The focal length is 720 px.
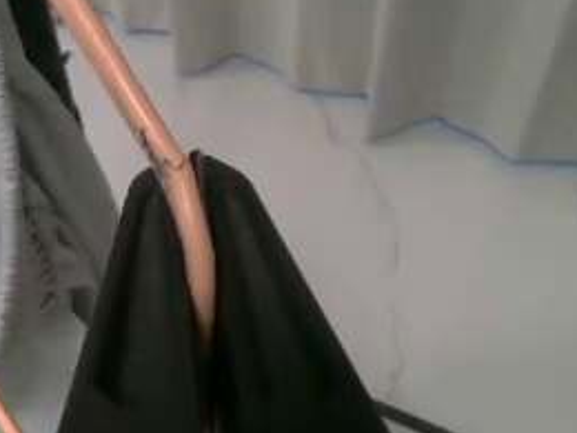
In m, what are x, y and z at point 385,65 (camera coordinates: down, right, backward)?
(-0.261, 0.157, -1.295)

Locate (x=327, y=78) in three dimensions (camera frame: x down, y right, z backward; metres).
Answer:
(-0.273, 0.069, -1.464)

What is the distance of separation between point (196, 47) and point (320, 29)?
0.858ft

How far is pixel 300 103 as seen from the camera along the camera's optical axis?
1.48 meters

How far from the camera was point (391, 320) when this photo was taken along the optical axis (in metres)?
1.20

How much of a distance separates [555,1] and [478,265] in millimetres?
421

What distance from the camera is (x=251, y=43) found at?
1506 millimetres

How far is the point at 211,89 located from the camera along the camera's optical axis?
1487 millimetres

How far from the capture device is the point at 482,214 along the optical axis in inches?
52.48

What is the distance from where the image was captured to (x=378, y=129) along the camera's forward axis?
139.5cm

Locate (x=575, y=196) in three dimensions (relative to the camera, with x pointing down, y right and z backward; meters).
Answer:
(-0.036, 0.479, -1.368)

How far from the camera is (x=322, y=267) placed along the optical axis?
1.24 metres

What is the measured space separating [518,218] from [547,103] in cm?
19.7

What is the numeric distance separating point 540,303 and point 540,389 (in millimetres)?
148

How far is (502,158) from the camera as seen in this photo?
140.8 centimetres

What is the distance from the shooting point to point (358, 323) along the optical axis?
1190 millimetres

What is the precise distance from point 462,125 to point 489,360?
1.532ft

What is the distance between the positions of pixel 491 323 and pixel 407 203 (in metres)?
0.25
